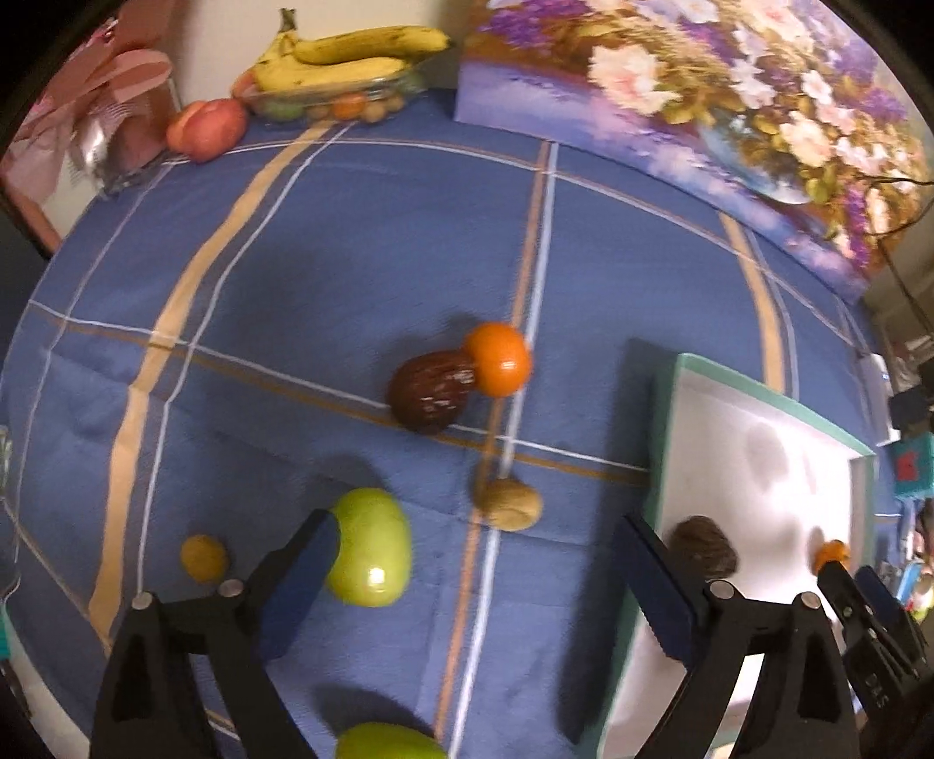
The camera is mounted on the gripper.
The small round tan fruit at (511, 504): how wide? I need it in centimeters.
2.8 cm
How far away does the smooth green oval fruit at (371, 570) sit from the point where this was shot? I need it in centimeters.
12.1 cm
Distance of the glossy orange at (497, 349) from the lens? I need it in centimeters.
15.7 cm
